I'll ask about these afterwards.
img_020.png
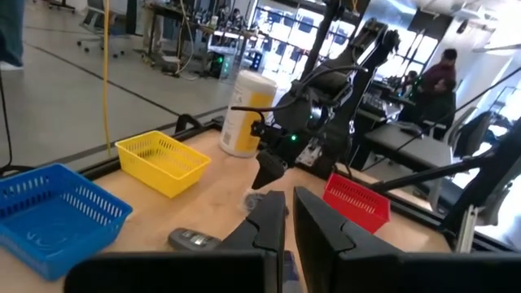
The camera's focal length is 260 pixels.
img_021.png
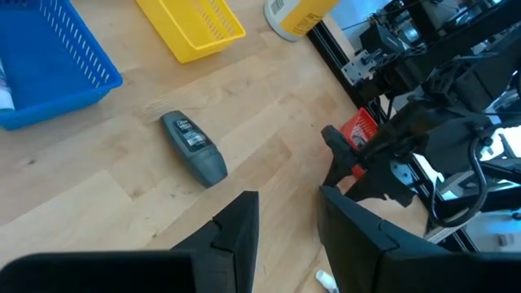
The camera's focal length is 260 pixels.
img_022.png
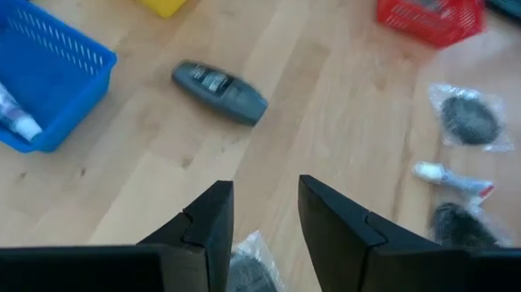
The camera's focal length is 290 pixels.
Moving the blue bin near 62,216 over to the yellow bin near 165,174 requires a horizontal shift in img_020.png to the right.
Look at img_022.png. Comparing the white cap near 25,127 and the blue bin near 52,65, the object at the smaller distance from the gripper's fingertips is the white cap.
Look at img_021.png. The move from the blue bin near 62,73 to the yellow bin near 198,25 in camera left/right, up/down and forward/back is 12 cm right, 12 cm up and 14 cm forward.
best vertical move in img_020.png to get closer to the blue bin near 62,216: down
